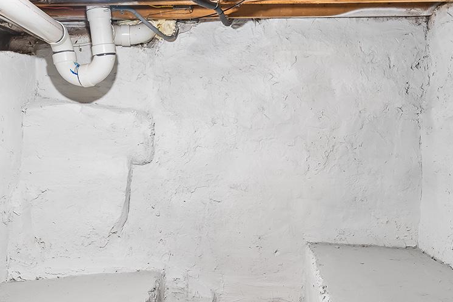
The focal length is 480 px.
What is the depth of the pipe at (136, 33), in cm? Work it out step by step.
Endpoints: (113, 35), (155, 33)
Actual size ≈ 23.7 cm
Apparent size = √((155 − 113)² + (35 − 33)²) = 42 px
Depth = focal length × actual size / apparent size = 480 × 23.7 / 42 = 270.9 cm
